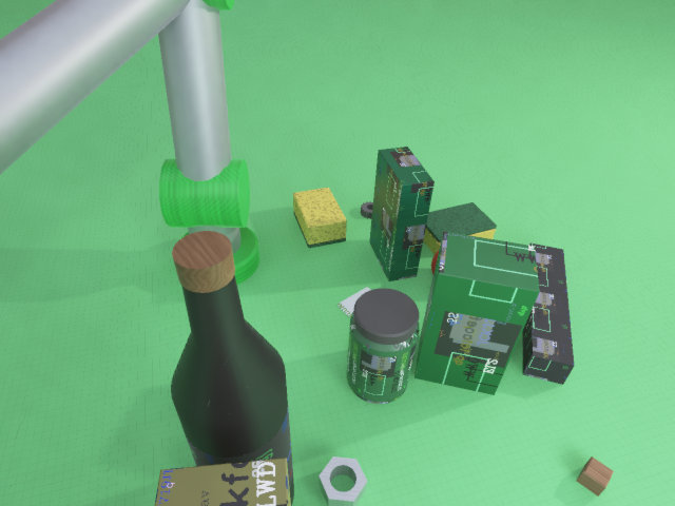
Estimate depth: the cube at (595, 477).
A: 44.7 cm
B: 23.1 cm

A

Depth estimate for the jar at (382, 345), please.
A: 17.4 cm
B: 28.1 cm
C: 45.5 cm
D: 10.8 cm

C

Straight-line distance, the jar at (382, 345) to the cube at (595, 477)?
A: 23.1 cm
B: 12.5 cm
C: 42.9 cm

A

